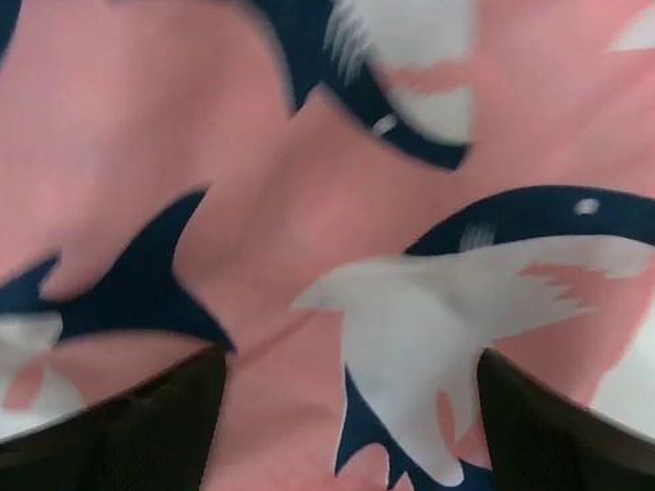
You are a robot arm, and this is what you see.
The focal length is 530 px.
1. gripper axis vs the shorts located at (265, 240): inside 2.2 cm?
no
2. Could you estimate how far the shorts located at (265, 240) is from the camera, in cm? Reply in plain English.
Looking through the camera, the shorts located at (265, 240) is about 14.8 cm away.
